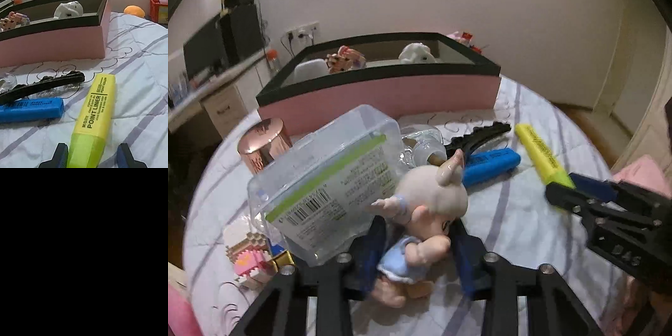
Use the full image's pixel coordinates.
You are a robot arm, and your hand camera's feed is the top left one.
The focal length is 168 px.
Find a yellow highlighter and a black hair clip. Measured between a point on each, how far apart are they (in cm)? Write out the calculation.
Yellow highlighter: at (92, 121), depth: about 12.0 cm
Black hair clip: at (40, 86), depth: about 16.2 cm
Offset across the image: about 6.0 cm
Depth offset = 16.2 - 12.0 = 4.2 cm
Distance = sqrt(offset across the image^2 + depth offset^2) = sqrt(6.0^2 + 4.2^2) = 7.3 cm
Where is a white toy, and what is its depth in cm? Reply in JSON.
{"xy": [69, 9], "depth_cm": 25.3}
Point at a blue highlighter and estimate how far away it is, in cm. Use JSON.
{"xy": [24, 109], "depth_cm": 14.6}
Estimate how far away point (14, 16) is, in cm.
26.2
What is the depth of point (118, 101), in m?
0.151
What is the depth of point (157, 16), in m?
0.968
